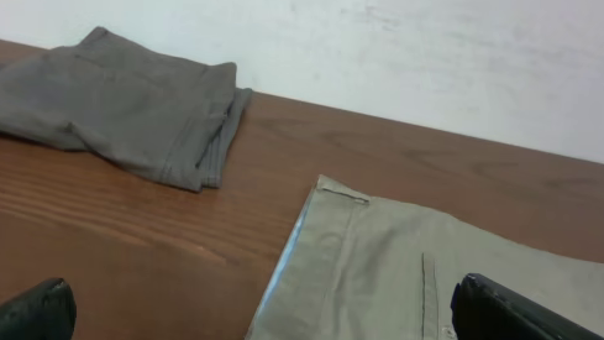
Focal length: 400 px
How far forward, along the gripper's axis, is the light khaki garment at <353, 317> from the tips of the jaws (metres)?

About 0.141 m.

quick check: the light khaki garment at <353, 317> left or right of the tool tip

Right.

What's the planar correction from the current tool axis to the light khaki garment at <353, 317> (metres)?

Right: 0.065 m, then down: 0.163 m.

